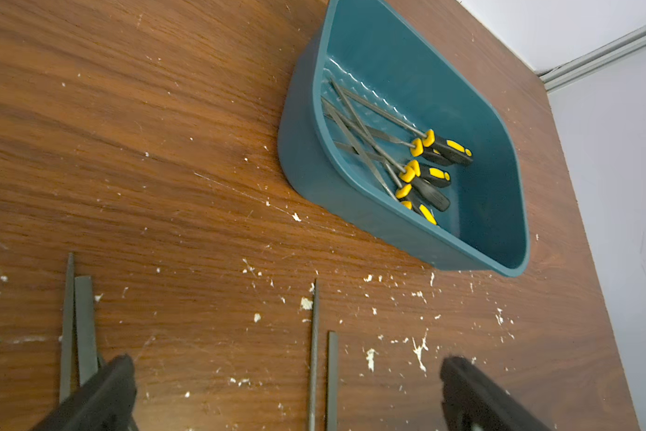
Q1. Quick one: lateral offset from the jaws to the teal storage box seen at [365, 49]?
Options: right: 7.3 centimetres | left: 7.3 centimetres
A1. right: 7.3 centimetres

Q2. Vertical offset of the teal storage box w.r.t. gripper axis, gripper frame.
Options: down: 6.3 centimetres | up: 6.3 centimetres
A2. up: 6.3 centimetres

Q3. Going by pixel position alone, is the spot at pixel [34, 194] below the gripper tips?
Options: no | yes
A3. no

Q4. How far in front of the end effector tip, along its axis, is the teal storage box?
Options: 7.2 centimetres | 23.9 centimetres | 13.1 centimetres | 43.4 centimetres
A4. 23.9 centimetres

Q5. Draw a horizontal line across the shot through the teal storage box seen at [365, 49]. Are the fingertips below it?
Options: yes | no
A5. yes

